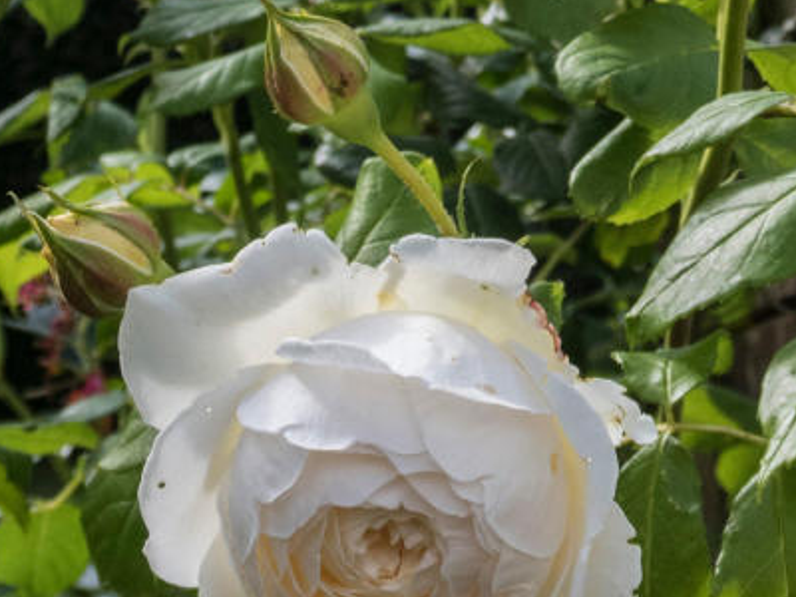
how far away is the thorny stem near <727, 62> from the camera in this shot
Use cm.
It's 51.5 cm away.

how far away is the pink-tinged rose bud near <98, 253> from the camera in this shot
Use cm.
It's 44.6 cm away.

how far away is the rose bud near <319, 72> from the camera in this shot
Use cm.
It's 45.0 cm away.

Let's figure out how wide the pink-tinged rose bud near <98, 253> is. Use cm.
That'd be about 1.9 cm.

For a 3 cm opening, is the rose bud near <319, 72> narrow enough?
yes

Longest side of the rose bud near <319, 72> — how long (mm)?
My estimate is 29 mm.

